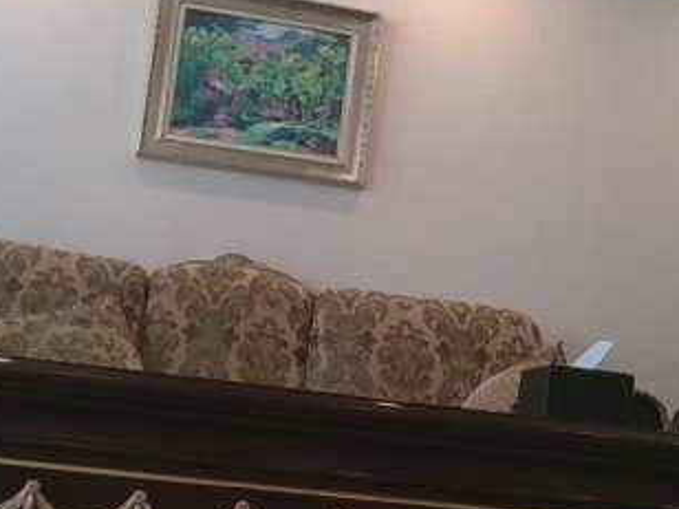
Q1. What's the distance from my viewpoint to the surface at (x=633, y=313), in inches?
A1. 125.6

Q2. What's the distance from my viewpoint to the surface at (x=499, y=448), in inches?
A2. 35.7

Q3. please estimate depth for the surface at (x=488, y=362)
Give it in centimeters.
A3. 272.9

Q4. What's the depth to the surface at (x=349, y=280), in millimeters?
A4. 3070

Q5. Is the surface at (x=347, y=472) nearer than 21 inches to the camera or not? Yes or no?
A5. no

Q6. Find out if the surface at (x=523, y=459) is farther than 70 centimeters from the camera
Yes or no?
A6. yes

